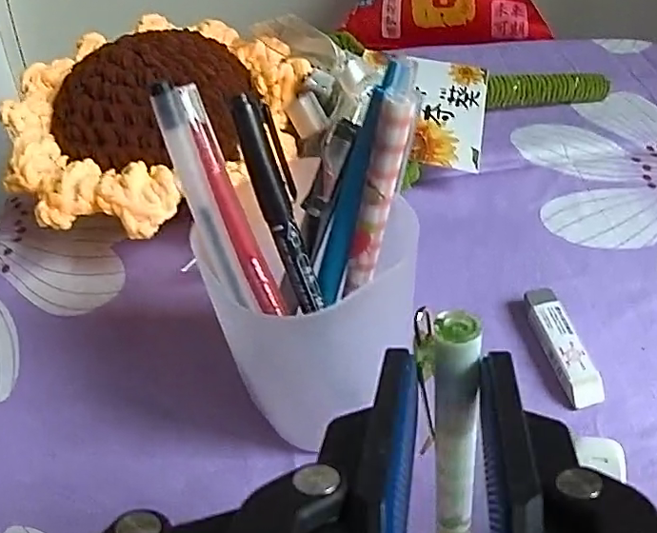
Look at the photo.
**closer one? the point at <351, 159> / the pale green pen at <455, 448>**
pale green pen at <455, 448>

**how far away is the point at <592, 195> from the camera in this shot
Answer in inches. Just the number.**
13.1

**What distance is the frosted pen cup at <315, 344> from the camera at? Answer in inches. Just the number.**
7.0

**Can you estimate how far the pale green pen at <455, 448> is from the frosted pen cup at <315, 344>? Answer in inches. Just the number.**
2.4

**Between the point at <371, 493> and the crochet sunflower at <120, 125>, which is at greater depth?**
crochet sunflower at <120, 125>

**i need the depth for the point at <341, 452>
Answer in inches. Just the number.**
3.6

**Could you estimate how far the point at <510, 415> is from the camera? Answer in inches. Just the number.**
3.7

